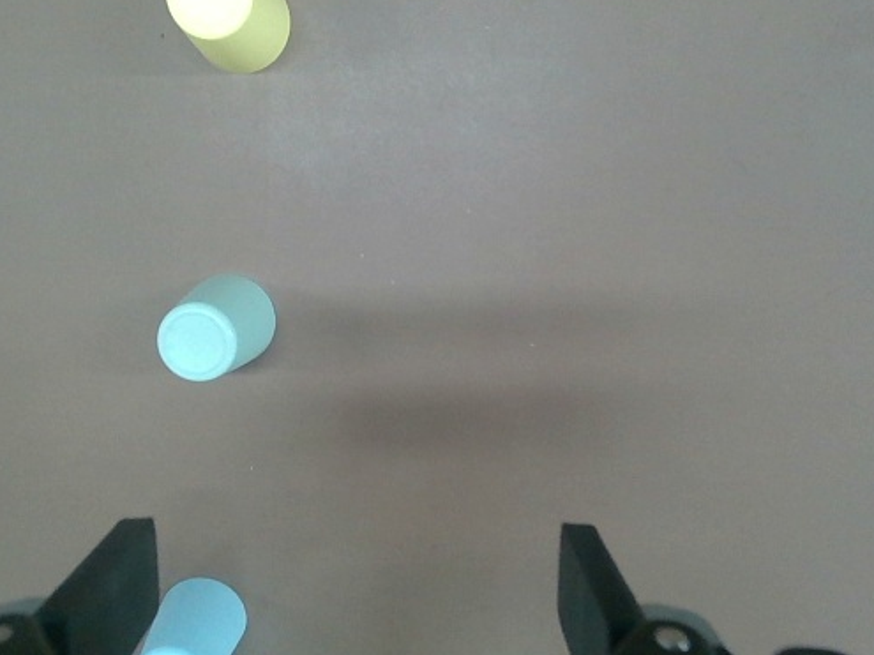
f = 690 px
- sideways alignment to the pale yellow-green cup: Left 0.102 m.
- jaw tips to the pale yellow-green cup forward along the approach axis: 0.304 m.
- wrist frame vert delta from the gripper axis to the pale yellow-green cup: Up 0.206 m.
